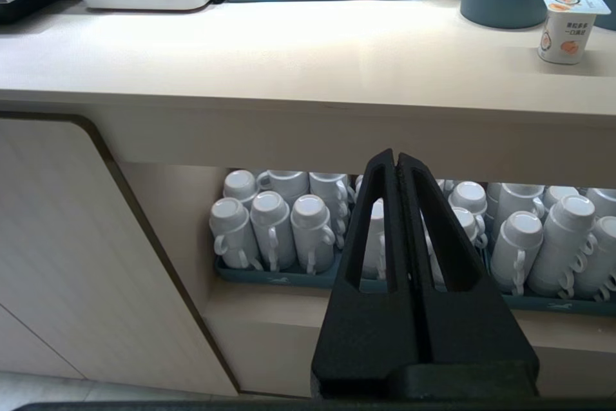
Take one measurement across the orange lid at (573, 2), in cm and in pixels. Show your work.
True size ≈ 6.2 cm
Edge pixels: (545, 1), (606, 4)
Apparent size = sqrt((606 - 545)^2 + (4 - 1)^2) = 61 px
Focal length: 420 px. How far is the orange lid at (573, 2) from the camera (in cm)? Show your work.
Depth = focal length * true size / apparent size = 420 * 6.2 / 61 = 42.7 cm
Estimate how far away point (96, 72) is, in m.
0.477
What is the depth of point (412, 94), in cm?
42.9
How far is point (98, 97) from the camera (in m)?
0.447
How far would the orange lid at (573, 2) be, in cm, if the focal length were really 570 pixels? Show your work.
Depth = focal length * true size / apparent size = 570 * 6.2 / 61 = 57.9 cm
